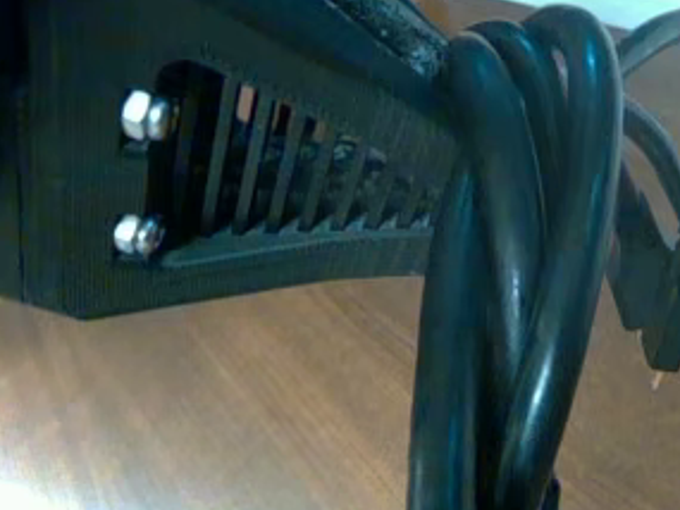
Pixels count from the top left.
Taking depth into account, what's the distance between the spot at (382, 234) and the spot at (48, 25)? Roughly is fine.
approx. 5 cm
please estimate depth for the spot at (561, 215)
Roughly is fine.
approx. 9 cm
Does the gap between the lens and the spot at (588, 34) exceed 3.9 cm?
yes
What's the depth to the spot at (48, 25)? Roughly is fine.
approx. 9 cm
